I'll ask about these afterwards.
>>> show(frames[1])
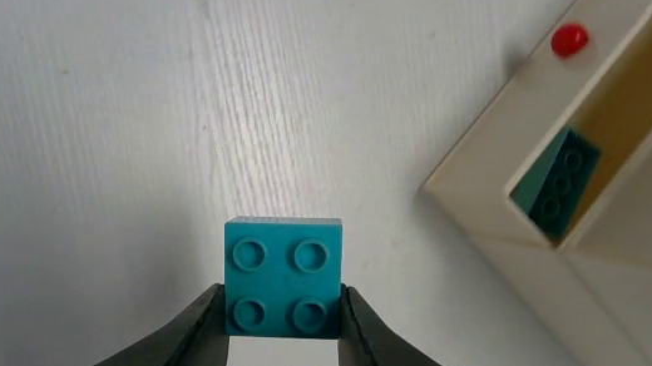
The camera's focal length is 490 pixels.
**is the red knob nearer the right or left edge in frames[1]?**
right

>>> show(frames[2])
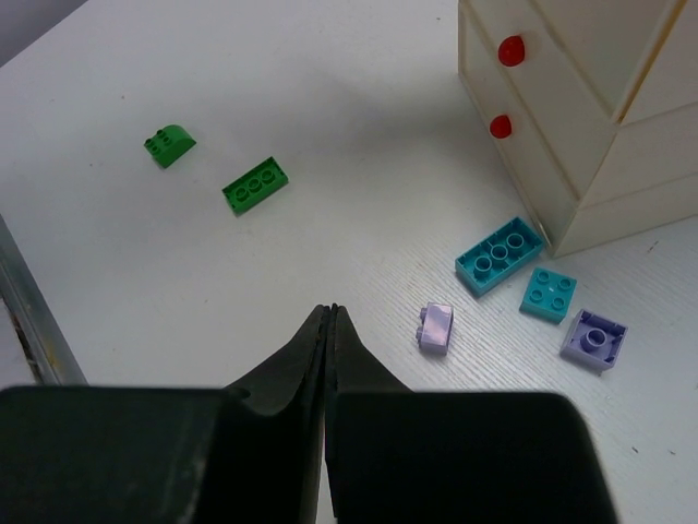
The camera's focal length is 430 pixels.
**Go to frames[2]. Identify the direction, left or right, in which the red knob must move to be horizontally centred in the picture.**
left

